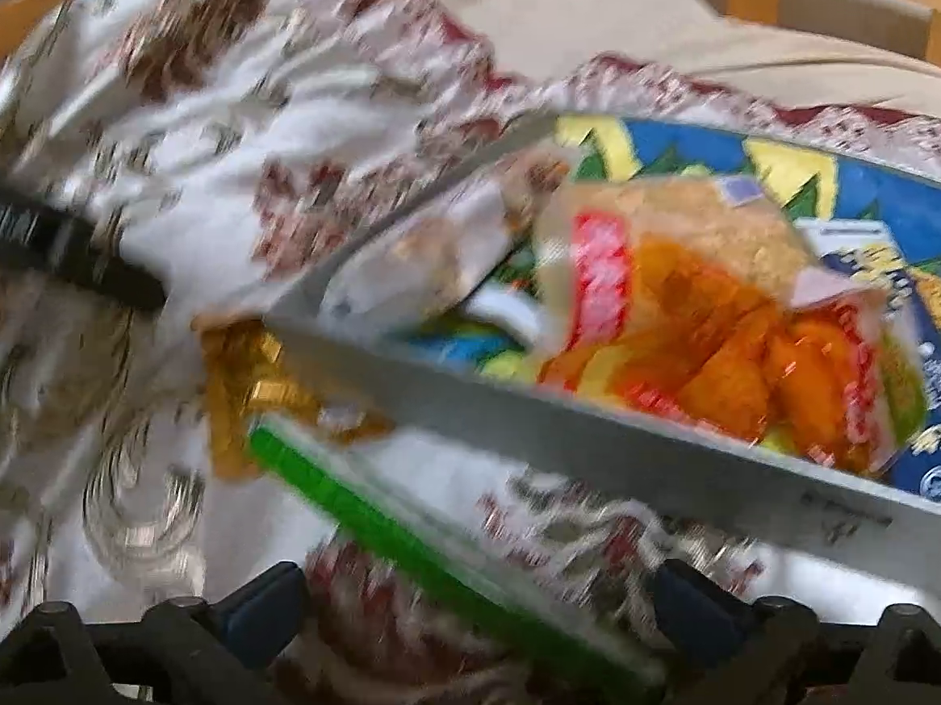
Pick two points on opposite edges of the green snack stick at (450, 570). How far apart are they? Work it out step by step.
Physical size ≈ 2.0 cm
Edge pixels: (433, 597), (473, 536)
Size in the image = √((473 − 433)² + (597 − 536)²) = 73 px
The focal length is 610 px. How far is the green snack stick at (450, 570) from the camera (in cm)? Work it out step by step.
Depth = focal length × physical size ÷ size in the image = 610 × 2.0 ÷ 73 = 16.7 cm
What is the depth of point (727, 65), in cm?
37.1
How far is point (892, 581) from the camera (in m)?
0.131
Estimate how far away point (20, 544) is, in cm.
17.0
